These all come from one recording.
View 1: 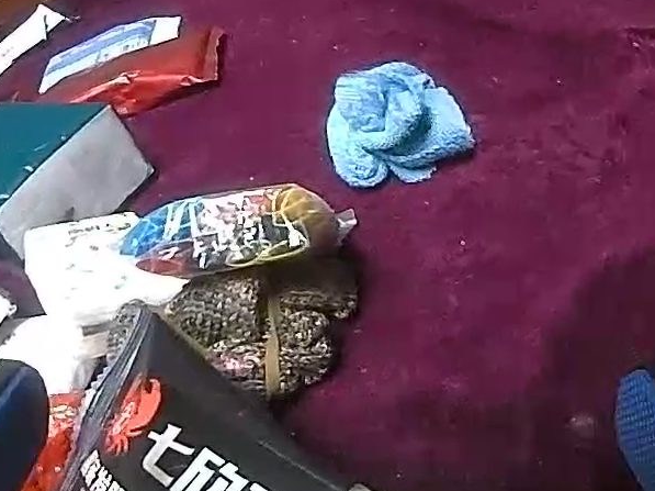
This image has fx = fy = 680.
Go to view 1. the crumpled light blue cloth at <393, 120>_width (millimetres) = 57
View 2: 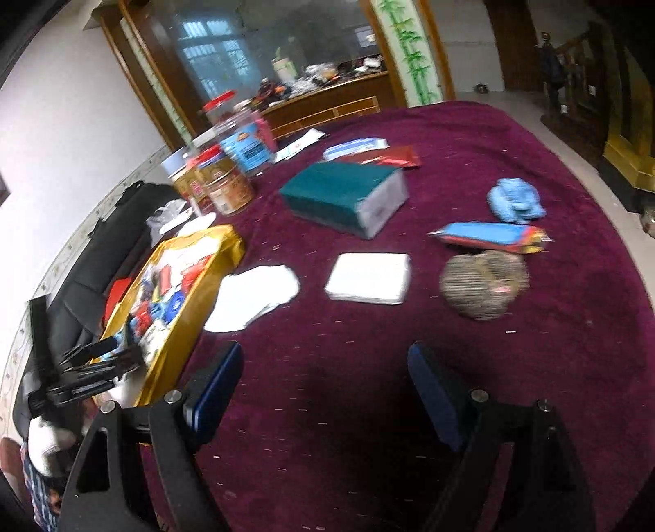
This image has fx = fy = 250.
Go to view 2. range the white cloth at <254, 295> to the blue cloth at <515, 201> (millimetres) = 296
